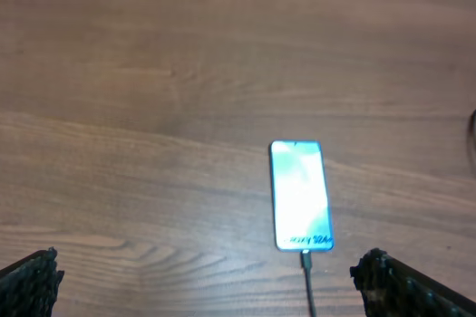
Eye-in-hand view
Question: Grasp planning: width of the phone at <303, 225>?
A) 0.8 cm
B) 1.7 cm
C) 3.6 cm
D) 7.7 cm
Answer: D

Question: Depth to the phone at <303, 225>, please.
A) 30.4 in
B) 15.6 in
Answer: B

